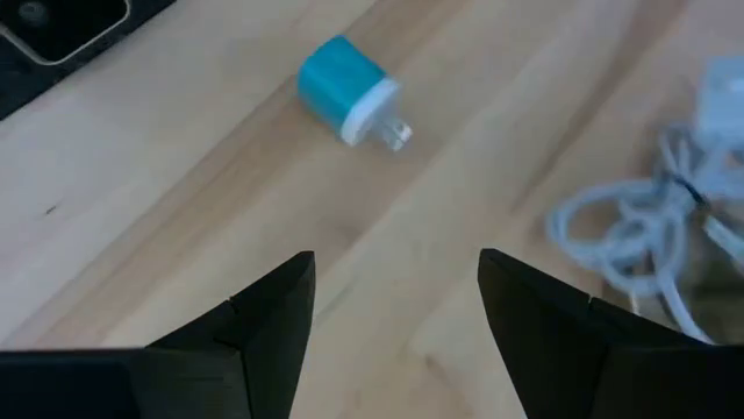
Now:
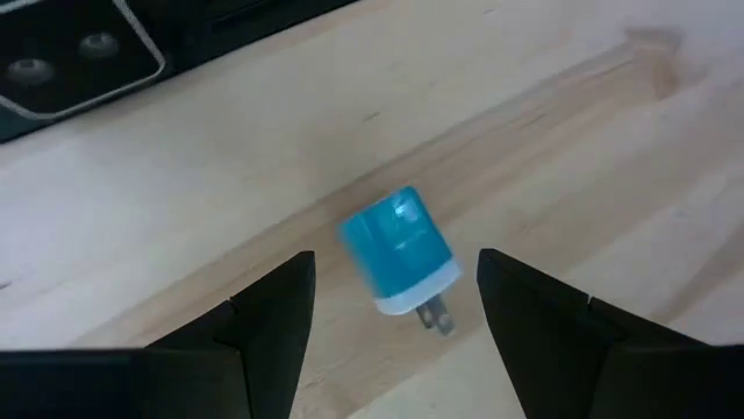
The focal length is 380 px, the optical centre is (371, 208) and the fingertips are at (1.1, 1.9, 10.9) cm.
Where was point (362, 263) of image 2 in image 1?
[319, 111]
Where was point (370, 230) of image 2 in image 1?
[314, 75]
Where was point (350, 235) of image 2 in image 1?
[303, 90]
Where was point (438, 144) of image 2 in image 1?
[361, 23]
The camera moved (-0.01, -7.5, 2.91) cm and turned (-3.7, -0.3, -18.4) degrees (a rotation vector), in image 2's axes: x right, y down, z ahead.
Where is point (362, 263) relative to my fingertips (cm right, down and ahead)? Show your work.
Match in image 1: (319, 111)
Lens distortion: small
Corrected for the turn = (319, 111) rotated by (3.7, 0.3, 18.4) degrees = (358, 73)
Parallax in y = 73 - 263 = -190 px
Pixels from centre = 73 - 208 = -135 px
Depth = (focal length * move down - pixels from centre * move ahead) / parallax = (380 * (-7.5) - (-135) * 2.91) / (-190) = (-2850 - (-392.85)) / (-190) = -2457.15 / (-190) = 12.9 cm
Right of the camera = (x - centre x) * depth / focal length = (362 - 371) * 12.9 / 380 = -0.3 cm
Down from the camera = (y - centre y) * depth / focal length = (263 - 208) * 12.9 / 380 = 1.9 cm
Offset = (right, down, depth) - fingertips = (-0.3, 1.9, 12.9) - (1.1, 1.9, 10.9) = (-1.4, 0.0, 2.0) cm
Between the fingers? no
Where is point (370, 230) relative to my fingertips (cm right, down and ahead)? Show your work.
Match in image 1: (314, 75)
Lens distortion: small
Corrected for the turn = (314, 75) rotated by (3.7, 0.3, 18.4) degrees = (365, 36)
Parallax in y = 36 - 230 = -194 px
Pixels from centre = 36 - 208 = -172 px
Depth = (focal length * move down - pixels from centre * move ahead) / parallax = (380 * (-7.5) - (-172) * 2.91) / (-194) = (-2850 - (-500.52)) / (-194) = -2349.48 / (-194) = 12.1 cm
Right of the camera = (x - centre x) * depth / focal length = (370 - 371) * 12.1 / 380 = 0.0 cm
Down from the camera = (y - centre y) * depth / focal length = (230 - 208) * 12.1 / 380 = 0.7 cm
Offset = (right, down, depth) - fingertips = (0.0, 0.7, 12.1) - (1.1, 1.9, 10.9) = (-1.1, -1.2, 1.2) cm
Between the fingers? no
